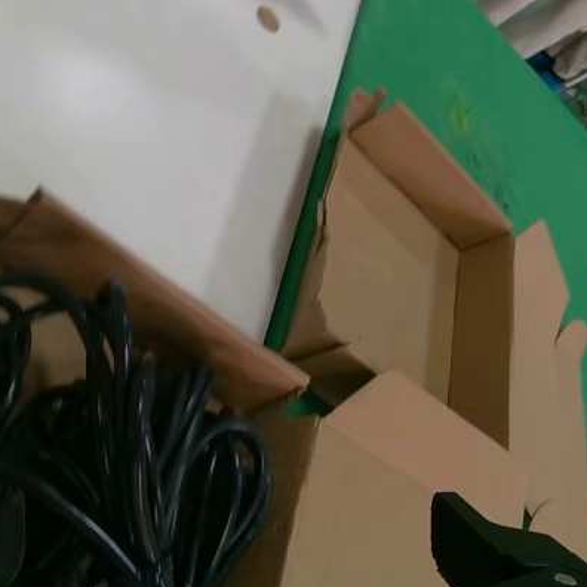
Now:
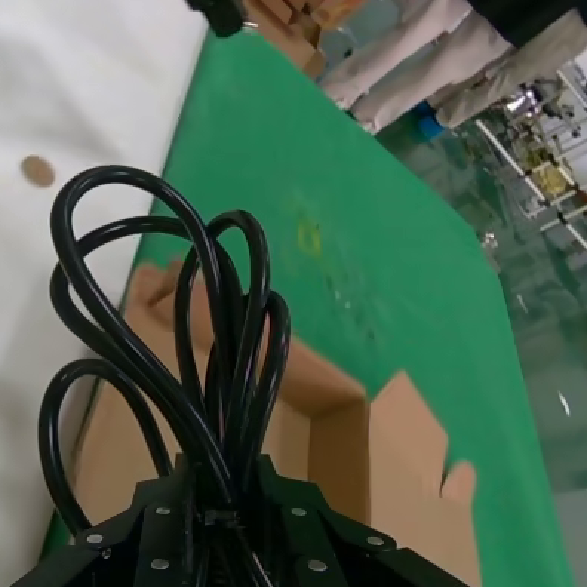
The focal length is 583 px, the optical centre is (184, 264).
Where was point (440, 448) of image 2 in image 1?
[563, 302]
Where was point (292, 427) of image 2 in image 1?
[445, 253]
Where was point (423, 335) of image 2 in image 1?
[549, 222]
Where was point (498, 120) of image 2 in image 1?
out of view
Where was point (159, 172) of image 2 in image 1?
[347, 42]
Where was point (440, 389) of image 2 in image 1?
[561, 268]
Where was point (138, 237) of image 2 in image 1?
[335, 85]
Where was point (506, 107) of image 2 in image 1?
out of view
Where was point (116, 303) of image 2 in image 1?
[322, 128]
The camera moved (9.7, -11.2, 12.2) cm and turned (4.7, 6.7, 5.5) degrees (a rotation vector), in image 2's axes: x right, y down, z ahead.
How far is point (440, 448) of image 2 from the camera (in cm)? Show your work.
Same point in image 1: (563, 302)
Lens distortion: small
Without the rotation = (563, 302) rotated by (-4.7, -6.7, -5.5) degrees = (478, 315)
Parallax in y = 315 - 448 = -133 px
Pixels from centre = 315 - 264 = 51 px
Depth = (focal length * move down - pixels from centre * move ahead) / parallax = (583 * (-11.2) - 51 * 12.2) / (-133) = (-6529.6 - 622.2) / (-133) = -7151.8 / (-133) = 53.8 cm
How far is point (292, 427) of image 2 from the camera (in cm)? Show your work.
Same point in image 1: (445, 253)
Lens distortion: small
Without the rotation = (445, 253) rotated by (-4.7, -6.7, -5.5) degrees = (367, 280)
Parallax in y = 280 - 427 = -147 px
Pixels from centre = 280 - 264 = 16 px
Depth = (focal length * move down - pixels from centre * move ahead) / parallax = (583 * (-11.2) - 16 * 12.2) / (-147) = (-6529.6 - 195.2) / (-147) = -6724.8 / (-147) = 45.7 cm
